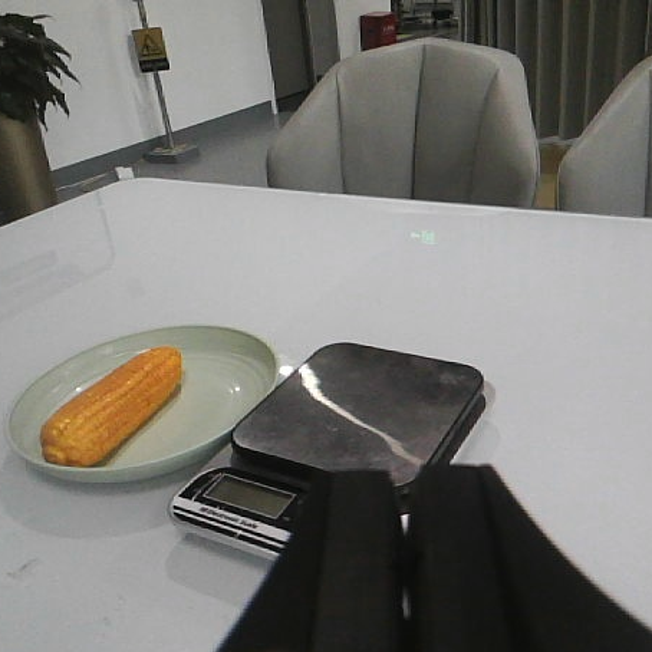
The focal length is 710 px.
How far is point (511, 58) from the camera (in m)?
1.20
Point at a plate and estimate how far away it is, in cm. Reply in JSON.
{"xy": [230, 366], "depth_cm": 59.5}
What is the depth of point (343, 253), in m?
0.83
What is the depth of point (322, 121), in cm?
127.4
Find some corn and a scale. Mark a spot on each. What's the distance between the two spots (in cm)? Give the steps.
Corn: pixel (91, 427), depth ~ 47.9 cm
Scale: pixel (361, 408), depth ~ 47.6 cm
Offset in the image plane ~ 18.2 cm
Depth offset = 47.9 - 47.6 = 0.3 cm
Straight-line distance = sqrt(offset in the image plane**2 + depth offset**2) = sqrt(18.2**2 + 0.3**2) = 18.2 cm
